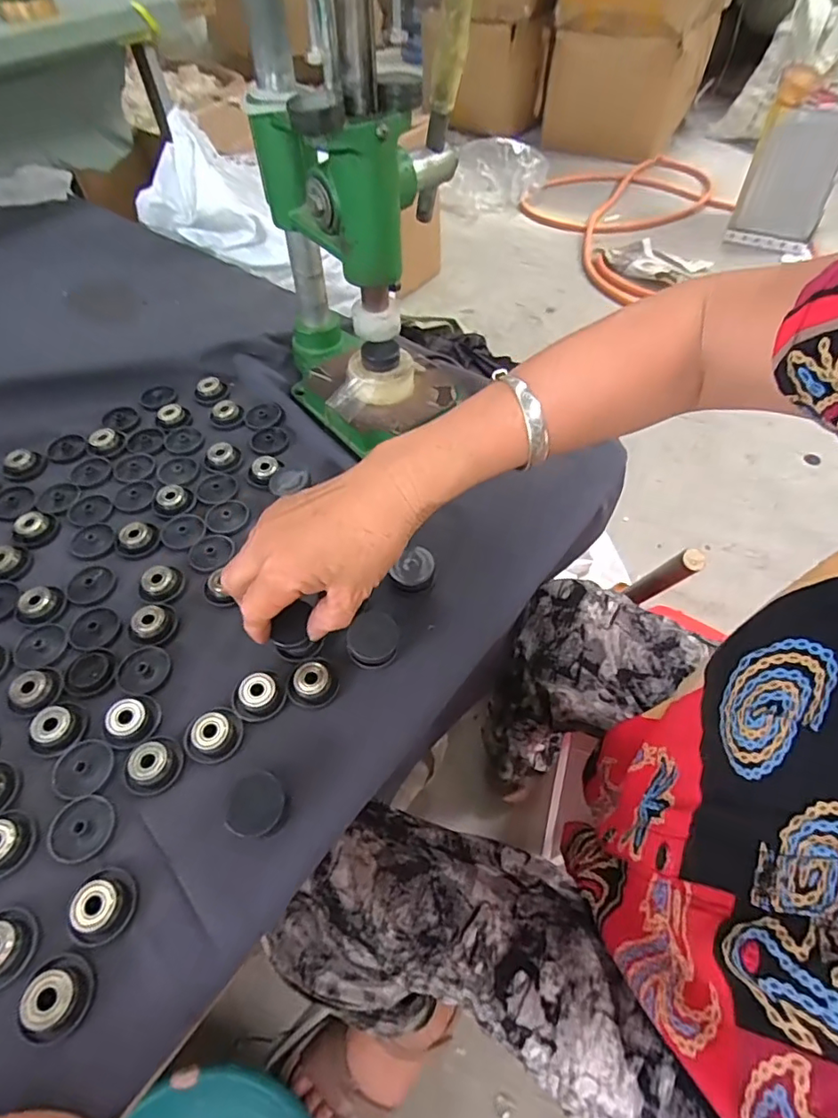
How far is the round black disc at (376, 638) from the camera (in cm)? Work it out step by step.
Edge pixels: (374, 608), (374, 667)
Actual size: about 3.9 cm
Apparent size = 667 - 608 = 59 px
Focal length: about 550 px
Depth = focal length * actual size / apparent size = 550 * 3.9 / 59 = 36.4 cm
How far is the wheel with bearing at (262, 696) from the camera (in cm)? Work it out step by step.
Edge pixels: (233, 696), (284, 696)
Actual size: about 3.2 cm
Apparent size = 284 - 233 = 51 px
Depth = focal length * actual size / apparent size = 550 * 3.2 / 51 = 34.5 cm
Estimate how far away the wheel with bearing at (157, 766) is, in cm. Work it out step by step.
Edge pixels: (124, 766), (182, 766)
Actual size: about 3.4 cm
Apparent size = 182 - 124 = 58 px
Depth = focal length * actual size / apparent size = 550 * 3.4 / 58 = 32.2 cm
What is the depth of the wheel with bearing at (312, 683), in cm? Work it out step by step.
Edge pixels: (288, 683), (337, 683)
Actual size: about 3.2 cm
Apparent size = 337 - 288 = 49 px
Depth = focal length * actual size / apparent size = 550 * 3.2 / 49 = 35.9 cm
